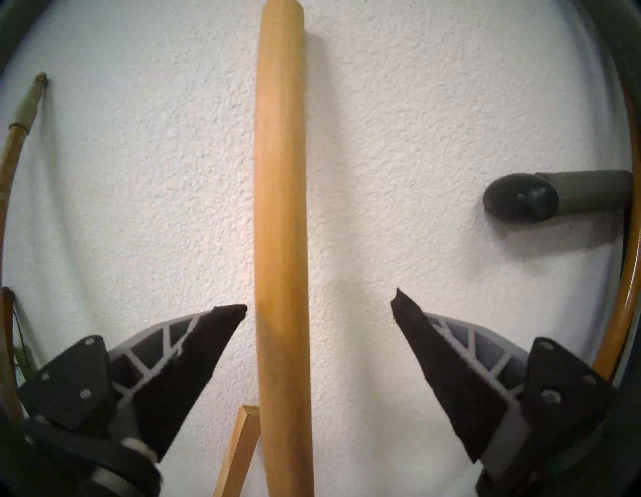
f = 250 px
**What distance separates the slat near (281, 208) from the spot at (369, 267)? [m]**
Around 0.098 m, point to point.

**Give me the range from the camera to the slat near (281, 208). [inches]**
Depth: 4.8 in.

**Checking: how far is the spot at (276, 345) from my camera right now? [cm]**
The depth is 12.0 cm.

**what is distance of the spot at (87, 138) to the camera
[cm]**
Around 17.6 cm.

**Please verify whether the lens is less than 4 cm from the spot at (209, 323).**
No.

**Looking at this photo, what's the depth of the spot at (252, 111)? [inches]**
That's 6.8 in.

